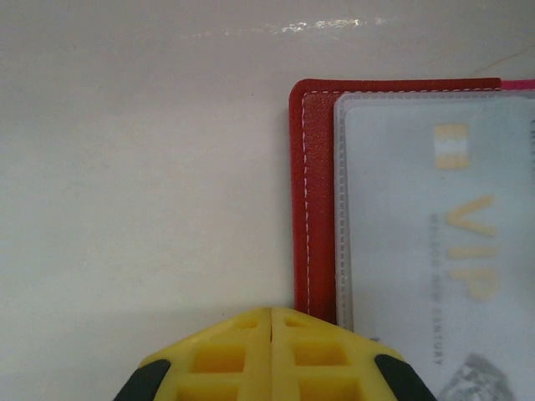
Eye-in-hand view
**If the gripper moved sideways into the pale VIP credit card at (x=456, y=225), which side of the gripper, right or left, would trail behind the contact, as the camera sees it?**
Left

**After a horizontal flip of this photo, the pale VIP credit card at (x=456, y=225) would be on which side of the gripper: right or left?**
Left

